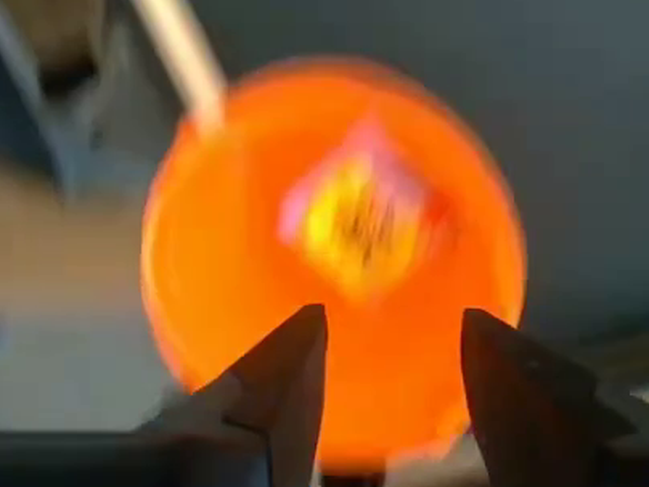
How much more distant than the surface at (310, 360) is the surface at (503, 164)?
a. 194 mm
b. 425 mm
c. 928 mm
a
Relative to the camera, is the surface at (95, 373) nearer than the surface at (561, 12)?
a. Yes
b. No
b
The surface at (95, 373) and the yellow-and-pink candy packet at (360, 220): distance?
a. 637 mm
b. 366 mm
c. 1107 mm
c
Please estimate how far the surface at (503, 164) lies from the surface at (310, 360).
a. 227 mm
b. 57 mm
c. 114 mm
d. 28 mm
a
Out of the surface at (559, 465) and the yellow-and-pink candy packet at (360, 220), which one is the farther away?
a. the surface at (559, 465)
b. the yellow-and-pink candy packet at (360, 220)
b
